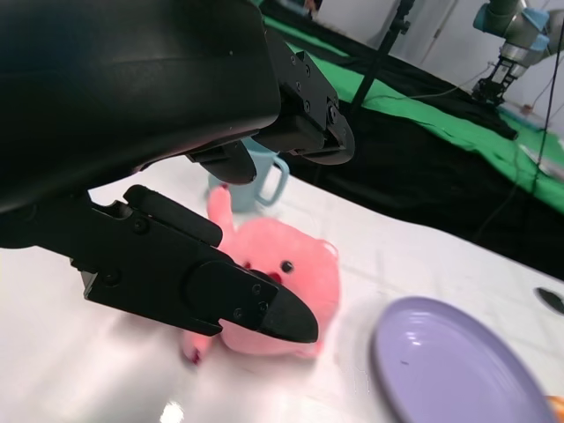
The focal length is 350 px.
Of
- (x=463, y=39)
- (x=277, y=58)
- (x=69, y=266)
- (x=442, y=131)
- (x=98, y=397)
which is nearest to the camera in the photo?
(x=277, y=58)

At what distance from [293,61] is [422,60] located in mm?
1656

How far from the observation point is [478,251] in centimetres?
63.0

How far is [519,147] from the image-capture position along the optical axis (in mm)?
974

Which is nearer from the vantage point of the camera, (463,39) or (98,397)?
(98,397)

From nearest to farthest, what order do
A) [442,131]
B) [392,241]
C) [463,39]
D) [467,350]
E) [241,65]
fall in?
[241,65] < [467,350] < [392,241] < [442,131] < [463,39]

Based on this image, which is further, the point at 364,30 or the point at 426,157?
the point at 364,30

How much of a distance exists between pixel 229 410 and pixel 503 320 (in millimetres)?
417

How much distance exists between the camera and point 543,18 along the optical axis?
1.033 meters

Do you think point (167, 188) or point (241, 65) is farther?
point (167, 188)

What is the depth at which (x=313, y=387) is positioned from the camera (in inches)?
12.21

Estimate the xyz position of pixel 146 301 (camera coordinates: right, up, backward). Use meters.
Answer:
(-0.037, -0.024, -0.091)

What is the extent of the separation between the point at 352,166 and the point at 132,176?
1.846 ft

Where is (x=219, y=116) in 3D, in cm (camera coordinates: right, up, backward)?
(-1.4, 2.0, -7.5)

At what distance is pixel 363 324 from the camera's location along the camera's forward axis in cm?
39.3

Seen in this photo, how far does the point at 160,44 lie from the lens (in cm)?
6.3

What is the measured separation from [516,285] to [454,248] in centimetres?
11.6

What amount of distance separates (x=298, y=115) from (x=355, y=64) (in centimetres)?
93.8

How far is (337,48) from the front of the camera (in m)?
1.090

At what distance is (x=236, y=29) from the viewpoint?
78 mm

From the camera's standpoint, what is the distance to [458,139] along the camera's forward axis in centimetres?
82.3

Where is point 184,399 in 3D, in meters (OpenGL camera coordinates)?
(-0.078, -0.143, -0.263)

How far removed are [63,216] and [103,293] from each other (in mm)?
21
